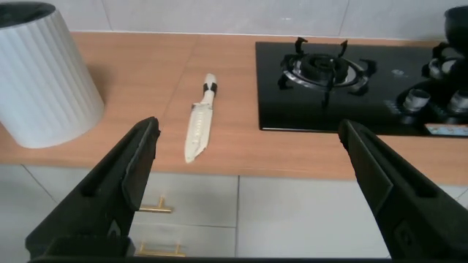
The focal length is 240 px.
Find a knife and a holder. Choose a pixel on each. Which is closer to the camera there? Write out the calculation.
Knife: pixel (199, 119), depth ≈ 46.6 cm
Holder: pixel (44, 74), depth ≈ 35.9 cm
Compare the depths: 35.9 < 46.6
Closer: holder
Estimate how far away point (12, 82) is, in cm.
34.0
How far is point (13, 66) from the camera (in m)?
0.33
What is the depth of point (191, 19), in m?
0.83
